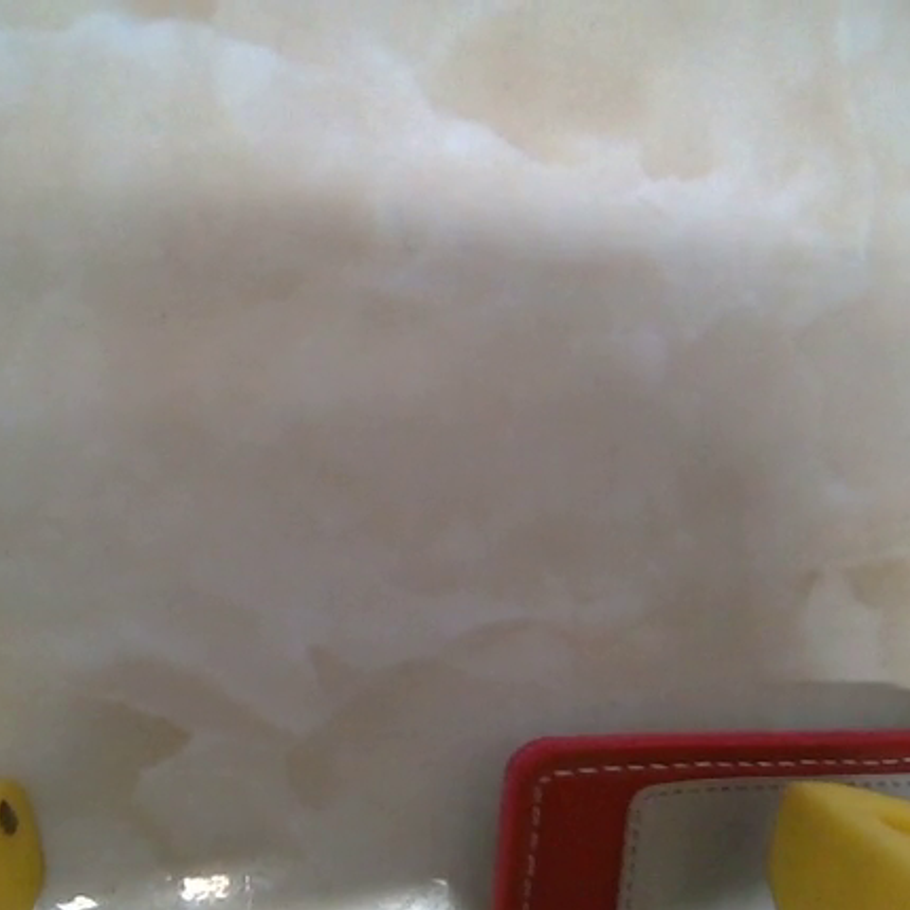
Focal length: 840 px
1. State whether the red cover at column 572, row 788 appears left or right of the gripper.
Right
